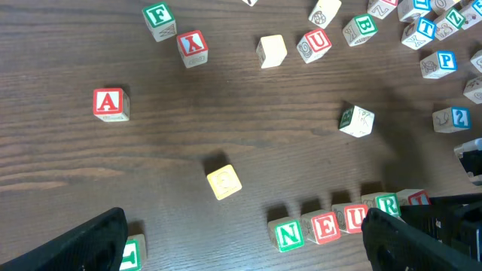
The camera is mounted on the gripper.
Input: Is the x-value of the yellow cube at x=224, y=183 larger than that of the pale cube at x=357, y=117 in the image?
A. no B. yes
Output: A
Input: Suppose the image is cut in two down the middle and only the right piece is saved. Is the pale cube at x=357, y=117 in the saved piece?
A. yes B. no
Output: A
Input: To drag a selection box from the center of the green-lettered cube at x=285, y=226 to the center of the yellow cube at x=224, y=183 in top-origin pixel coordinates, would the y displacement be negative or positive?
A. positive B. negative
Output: B
